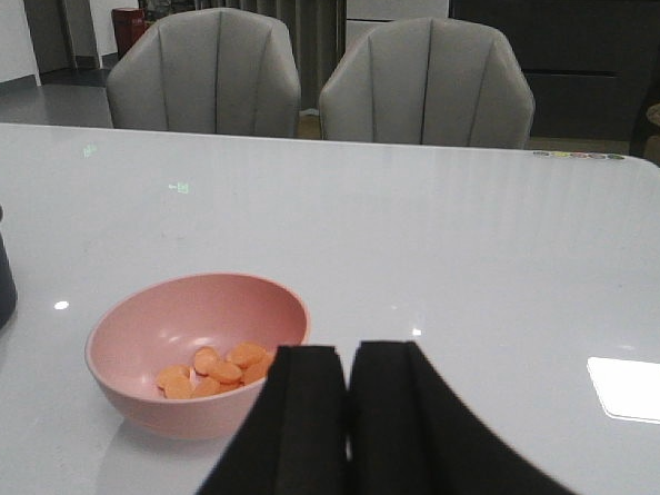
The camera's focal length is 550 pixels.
Tell me the depth offset from point (221, 462) to point (393, 274). Answer: About 45.2 cm.
Quick sanity check: point (499, 266) more than 100 cm out from the camera? Answer: no
How far is point (393, 274) away from point (221, 462)? Answer: 45.9 cm
Point (288, 471) or point (243, 264): which one is farther away from the camera? Answer: Point (243, 264) is farther.
From this vantage point, how far off is point (215, 382)? Answer: 37.3 cm, roughly.
